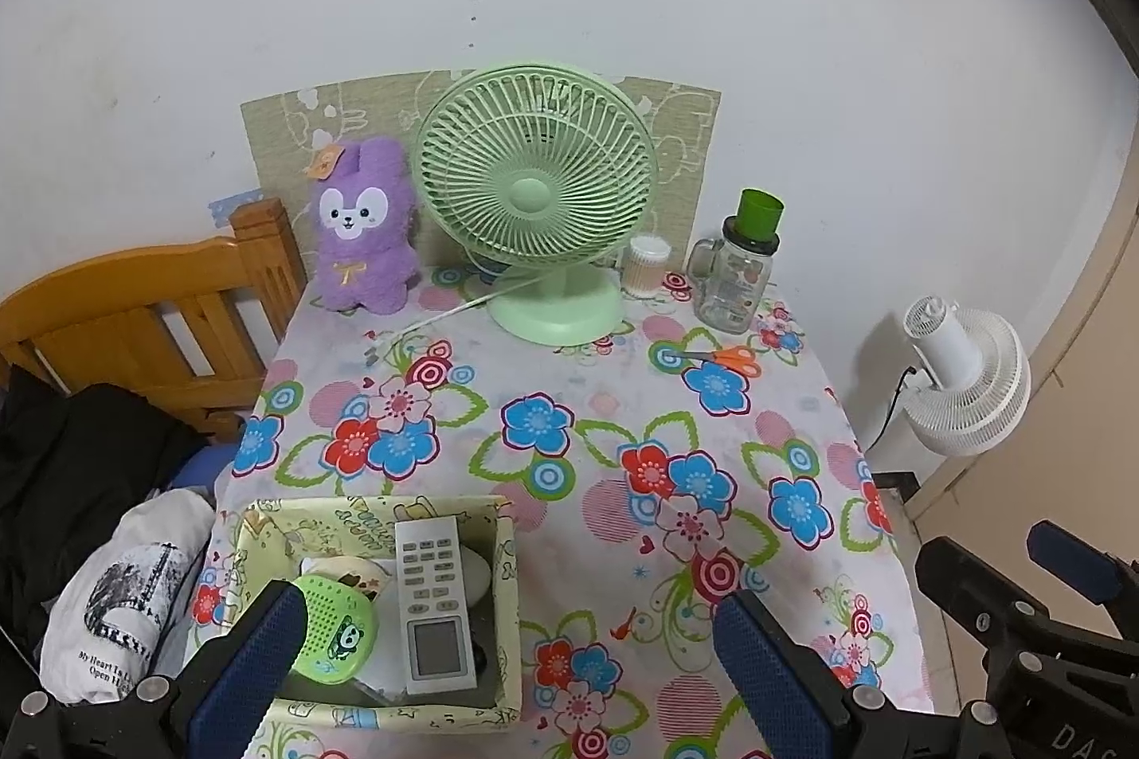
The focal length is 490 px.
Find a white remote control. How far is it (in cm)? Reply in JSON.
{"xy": [437, 656], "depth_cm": 28.3}
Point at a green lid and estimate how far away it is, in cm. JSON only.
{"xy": [761, 210], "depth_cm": 44.6}
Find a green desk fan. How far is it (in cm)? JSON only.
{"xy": [534, 164], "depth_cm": 34.7}
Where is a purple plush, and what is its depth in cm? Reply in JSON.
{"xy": [366, 264], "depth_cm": 54.7}
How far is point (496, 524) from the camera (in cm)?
32.9
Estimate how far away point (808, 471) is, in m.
0.457
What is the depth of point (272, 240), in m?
0.558
